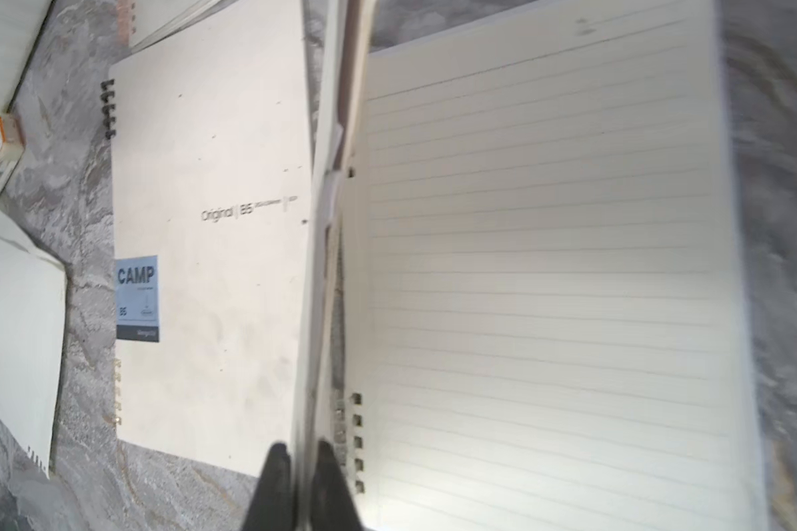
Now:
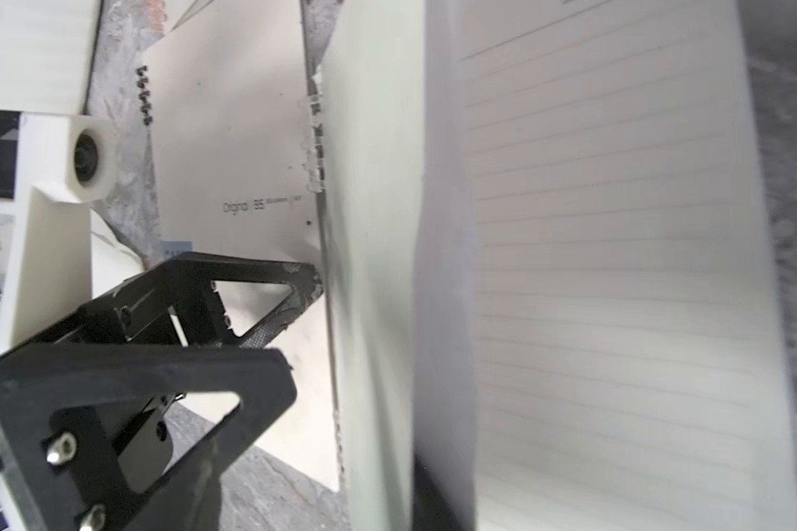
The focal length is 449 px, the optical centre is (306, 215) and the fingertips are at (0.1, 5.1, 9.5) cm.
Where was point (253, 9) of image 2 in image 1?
[246, 34]
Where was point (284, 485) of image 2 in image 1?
[214, 494]
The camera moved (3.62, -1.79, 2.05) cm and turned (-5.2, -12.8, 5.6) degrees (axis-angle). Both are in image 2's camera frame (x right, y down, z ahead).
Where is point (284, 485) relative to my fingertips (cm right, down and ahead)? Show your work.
Same point in image 1: (214, 494)
Lens distortion: small
Corrected for the turn = (214, 494) rotated by (5.2, 12.8, -5.6) degrees = (341, 439)
Shift in x = 341 − 284 = 57 px
Pixels from centre = 341 − 306 = 35 px
Depth = (focal length × move right − pixels from centre × move ahead) / shift = (449 × 3.62 − 35 × 2.05) / 57 = (1625.38 − 71.75) / 57 = 1553.63 / 57 = 27.3 cm
Right of the camera ≈ -1.3 cm
Down from the camera ≈ 15.3 cm
Offset = (right, down, depth) − fingertips = (-1.3, 15.3, 27.3) − (0.1, 5.1, 9.5) = (-1.4, 10.2, 17.8) cm
Between the fingers? no
